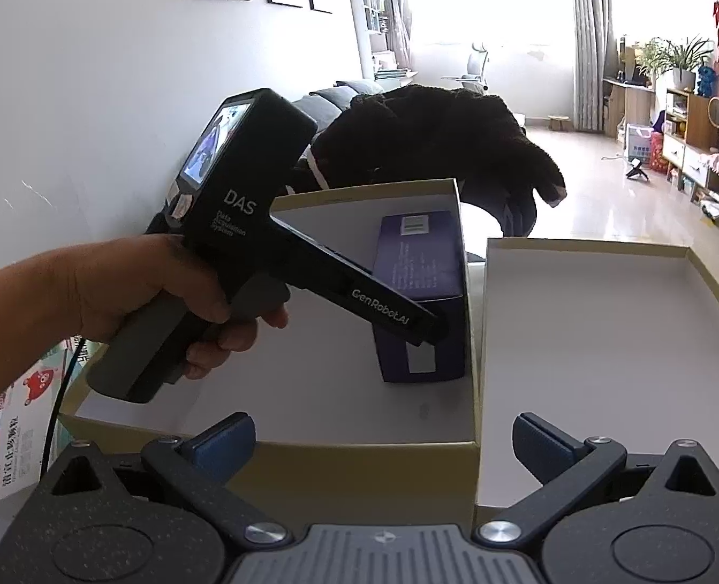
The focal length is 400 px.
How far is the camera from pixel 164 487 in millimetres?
69

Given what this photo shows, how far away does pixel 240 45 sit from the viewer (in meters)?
1.552

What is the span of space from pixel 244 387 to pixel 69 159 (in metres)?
0.935

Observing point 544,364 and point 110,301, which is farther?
point 544,364

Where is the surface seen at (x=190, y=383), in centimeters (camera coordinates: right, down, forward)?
(-15.3, 8.0, 33.2)

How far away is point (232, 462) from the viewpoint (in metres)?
0.108

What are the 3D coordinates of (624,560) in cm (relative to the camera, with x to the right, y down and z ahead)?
(3.7, 3.7, 3.8)

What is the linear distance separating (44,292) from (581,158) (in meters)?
3.760

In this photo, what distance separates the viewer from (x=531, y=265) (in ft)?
1.265

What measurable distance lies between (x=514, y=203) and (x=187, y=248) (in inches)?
32.41

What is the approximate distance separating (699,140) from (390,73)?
2.811 metres

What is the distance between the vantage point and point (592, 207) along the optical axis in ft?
7.269

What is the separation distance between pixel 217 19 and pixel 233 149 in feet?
5.679

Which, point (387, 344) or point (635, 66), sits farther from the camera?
point (635, 66)

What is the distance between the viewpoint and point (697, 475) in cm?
5.6

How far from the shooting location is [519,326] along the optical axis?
1.086 feet

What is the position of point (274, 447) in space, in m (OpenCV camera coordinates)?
(-0.034, 0.060, 0.147)

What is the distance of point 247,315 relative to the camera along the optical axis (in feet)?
0.688

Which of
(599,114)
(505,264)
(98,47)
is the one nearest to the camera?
(505,264)

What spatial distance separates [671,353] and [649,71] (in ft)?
13.140

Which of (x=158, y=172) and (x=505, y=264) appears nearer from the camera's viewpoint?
(x=505, y=264)

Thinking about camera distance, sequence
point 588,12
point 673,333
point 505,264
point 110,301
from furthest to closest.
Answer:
1. point 588,12
2. point 505,264
3. point 673,333
4. point 110,301

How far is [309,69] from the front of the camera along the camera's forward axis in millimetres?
2328
